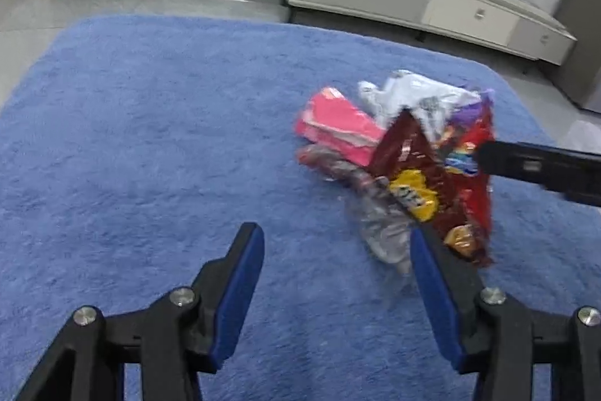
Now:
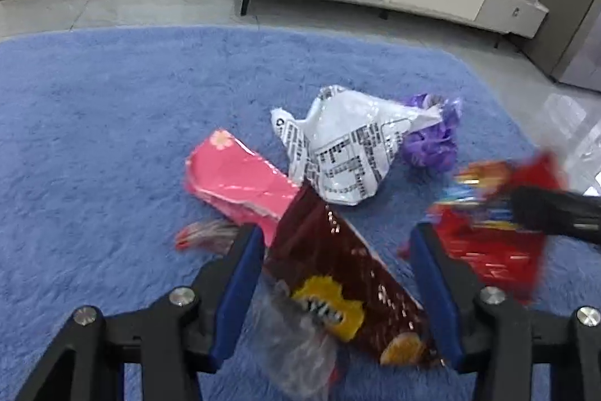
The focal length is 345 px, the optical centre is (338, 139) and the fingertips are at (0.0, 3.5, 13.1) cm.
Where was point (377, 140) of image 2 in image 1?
[436, 108]
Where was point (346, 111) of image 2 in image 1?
[413, 87]
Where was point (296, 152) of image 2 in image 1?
[380, 111]
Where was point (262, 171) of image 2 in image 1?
[359, 117]
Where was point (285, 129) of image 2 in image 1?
[371, 94]
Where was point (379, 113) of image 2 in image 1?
[437, 90]
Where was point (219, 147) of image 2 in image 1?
[329, 97]
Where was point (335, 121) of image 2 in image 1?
[405, 93]
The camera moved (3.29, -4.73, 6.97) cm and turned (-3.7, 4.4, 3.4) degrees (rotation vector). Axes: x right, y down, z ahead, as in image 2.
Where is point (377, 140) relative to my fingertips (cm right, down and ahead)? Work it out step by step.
In image 1: (436, 108)
Lens distortion: small
With the camera's turn undone = (436, 108) rotated by (3.7, -4.4, -3.4) degrees = (406, 81)
Parallax in y = 81 - 140 = -59 px
Pixels from centre = 81 - 139 = -58 px
Depth = (focal length · move down - pixels from centre · move ahead) / parallax = (345 · (-4.73) - (-58) · 6.97) / (-59) = (-1631.85 - (-404.26)) / (-59) = -1227.59 / (-59) = 20.8 cm
Right of the camera = (x - centre x) · depth / focal length = (377 - 338) · 20.8 / 345 = 2.4 cm
Down from the camera = (y - centre y) · depth / focal length = (140 - 139) · 20.8 / 345 = 0.1 cm
From the fingertips = (right, down, depth) - fingertips = (2.4, 0.1, 20.8) - (0.0, 3.5, 13.1) = (2.4, -3.4, 7.7) cm
Would the fingertips close on that exact spot? no
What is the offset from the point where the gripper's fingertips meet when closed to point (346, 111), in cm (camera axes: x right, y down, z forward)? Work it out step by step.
In image 1: (413, 87)
Lens distortion: small
With the camera's turn undone = (413, 87) rotated by (3.7, -4.4, -3.4) degrees = (383, 61)
Parallax in y = 61 - 111 = -50 px
Pixels from centre = 61 - 139 = -78 px
Depth = (focal length · move down - pixels from centre · move ahead) / parallax = (345 · (-4.73) - (-78) · 6.97) / (-50) = (-1631.85 - (-543.66)) / (-50) = -1088.19 / (-50) = 21.8 cm
Right of the camera = (x - centre x) · depth / focal length = (346 - 338) · 21.8 / 345 = 0.5 cm
Down from the camera = (y - centre y) · depth / focal length = (111 - 139) · 21.8 / 345 = -1.8 cm
From the fingertips = (right, down, depth) - fingertips = (0.5, -1.8, 21.8) - (0.0, 3.5, 13.1) = (0.5, -5.3, 8.7) cm
Would the fingertips close on that exact spot? no
